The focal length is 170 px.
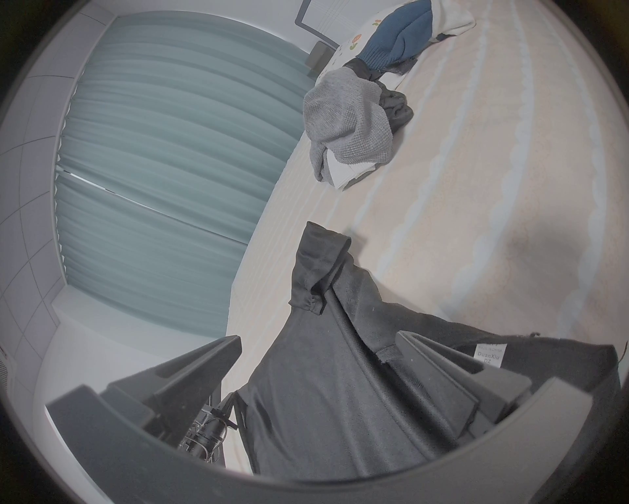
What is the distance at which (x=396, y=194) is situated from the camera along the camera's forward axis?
0.179m

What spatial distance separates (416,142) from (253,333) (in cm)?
56.9

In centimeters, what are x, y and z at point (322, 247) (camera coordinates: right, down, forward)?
(1.0, -0.6, 19.3)

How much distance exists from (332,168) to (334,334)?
0.829ft

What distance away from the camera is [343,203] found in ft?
0.893

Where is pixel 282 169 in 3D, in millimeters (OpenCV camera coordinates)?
(-251, -671, 1280)

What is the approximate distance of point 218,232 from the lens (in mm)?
1377

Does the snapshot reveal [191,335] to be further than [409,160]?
Yes

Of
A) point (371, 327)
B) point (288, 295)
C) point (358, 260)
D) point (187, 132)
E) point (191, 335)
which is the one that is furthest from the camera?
point (191, 335)

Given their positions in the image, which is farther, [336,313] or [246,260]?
[246,260]

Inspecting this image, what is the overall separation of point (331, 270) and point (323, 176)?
0.242 m

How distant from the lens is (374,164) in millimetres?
229

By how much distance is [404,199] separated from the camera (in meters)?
0.167

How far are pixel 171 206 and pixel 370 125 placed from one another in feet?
5.281

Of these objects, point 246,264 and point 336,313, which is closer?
point 336,313

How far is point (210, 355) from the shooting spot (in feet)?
0.203

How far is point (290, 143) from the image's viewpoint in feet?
3.926

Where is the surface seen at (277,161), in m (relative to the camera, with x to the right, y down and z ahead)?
(-0.287, -0.724, 1.241)

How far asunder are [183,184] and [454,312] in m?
1.632

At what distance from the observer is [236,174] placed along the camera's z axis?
3.932 feet

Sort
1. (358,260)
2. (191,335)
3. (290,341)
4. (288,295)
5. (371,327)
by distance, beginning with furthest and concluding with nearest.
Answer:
(191,335) > (288,295) > (290,341) > (358,260) > (371,327)

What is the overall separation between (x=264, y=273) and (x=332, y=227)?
35.3 cm

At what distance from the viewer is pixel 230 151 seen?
1099 mm
